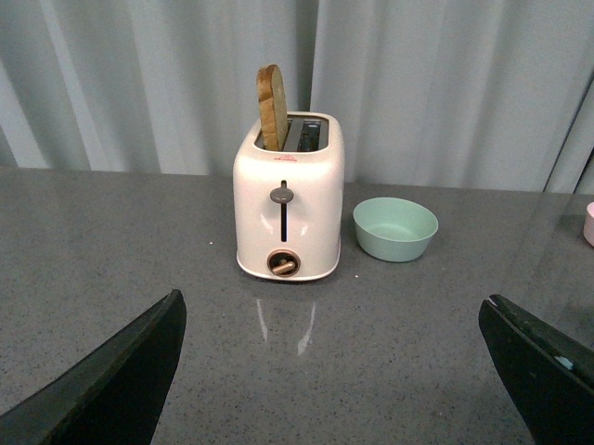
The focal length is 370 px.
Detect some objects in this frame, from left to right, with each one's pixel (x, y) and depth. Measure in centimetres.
bread slice: [269, 83]; 42.5 cm
white toaster: [288, 202]; 39.8 cm
green bowl: [390, 229]; 58.4 cm
pink cup: [588, 228]; 57.6 cm

